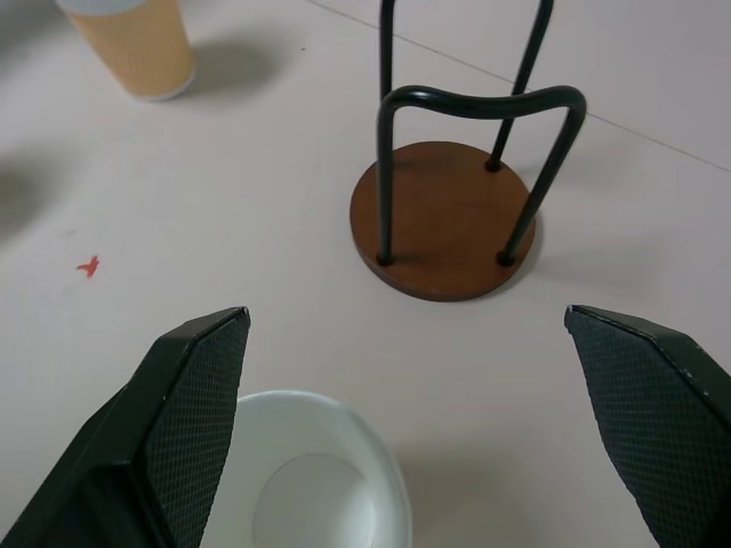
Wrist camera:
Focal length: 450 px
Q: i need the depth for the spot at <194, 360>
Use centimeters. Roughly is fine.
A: 7cm
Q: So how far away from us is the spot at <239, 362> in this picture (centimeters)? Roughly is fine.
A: 10cm
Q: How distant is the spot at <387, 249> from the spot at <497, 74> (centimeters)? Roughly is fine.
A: 17cm
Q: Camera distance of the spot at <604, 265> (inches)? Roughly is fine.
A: 10in
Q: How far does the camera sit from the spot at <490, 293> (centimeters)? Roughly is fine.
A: 24cm
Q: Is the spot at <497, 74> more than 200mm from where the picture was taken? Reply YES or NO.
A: YES
